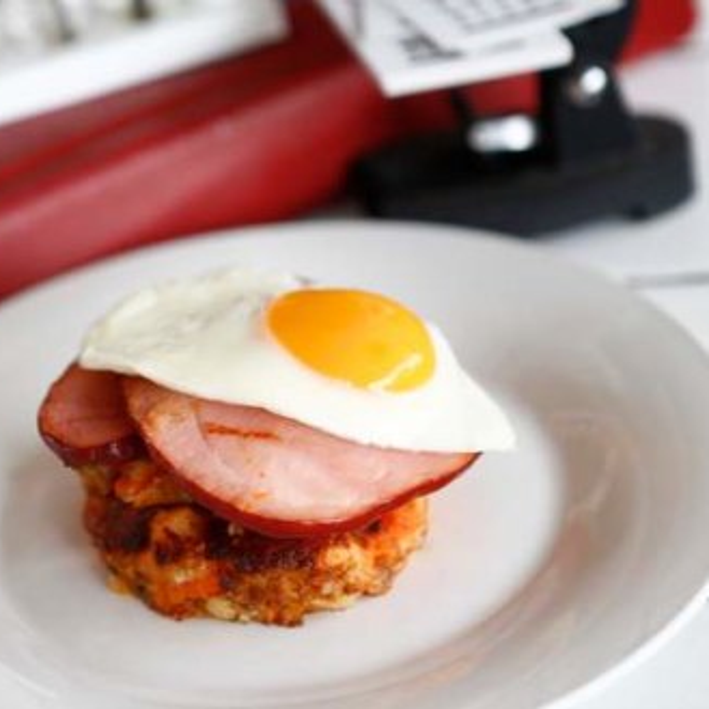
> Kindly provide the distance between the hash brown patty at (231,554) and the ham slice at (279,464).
3.2 cm
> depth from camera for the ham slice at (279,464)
62.7 cm
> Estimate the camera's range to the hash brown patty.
64.2 cm
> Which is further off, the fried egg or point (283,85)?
point (283,85)
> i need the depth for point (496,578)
64.8 cm
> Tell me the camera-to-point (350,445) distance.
63.0 cm
